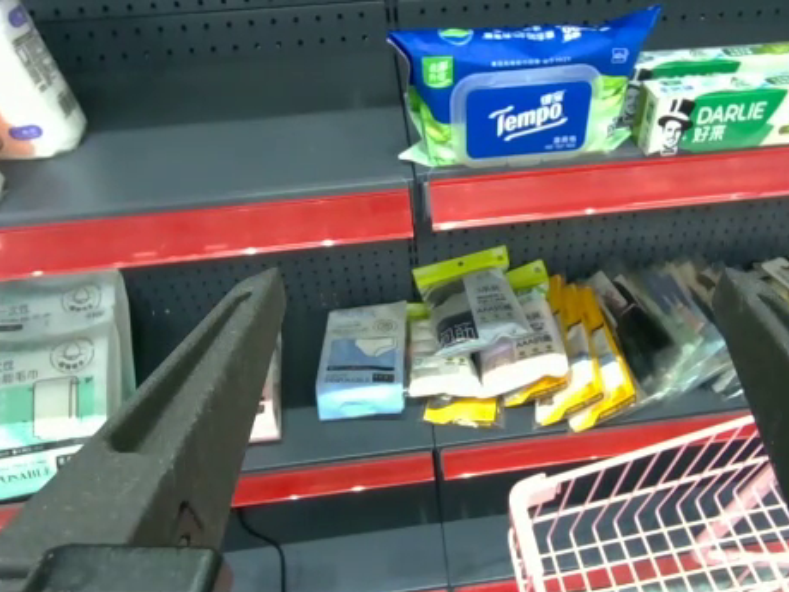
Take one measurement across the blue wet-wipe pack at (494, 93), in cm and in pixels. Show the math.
Actual span: about 16.6 cm
Edge pixels: (408, 102), (628, 81)
Span in the image = sqrt((628 - 408)^2 + (102 - 81)^2) = 221 px
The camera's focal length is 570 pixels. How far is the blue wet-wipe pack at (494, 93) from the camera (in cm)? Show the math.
Distance from the camera = focal length * actual span / span in the image = 570 * 16.6 / 221 = 42.8 cm
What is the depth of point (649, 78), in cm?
47.4
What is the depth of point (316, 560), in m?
1.04
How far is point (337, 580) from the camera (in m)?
1.01
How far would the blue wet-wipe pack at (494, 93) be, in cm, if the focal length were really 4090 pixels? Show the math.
Distance from the camera = focal length * actual span / span in the image = 4090 * 16.6 / 221 = 307.2 cm
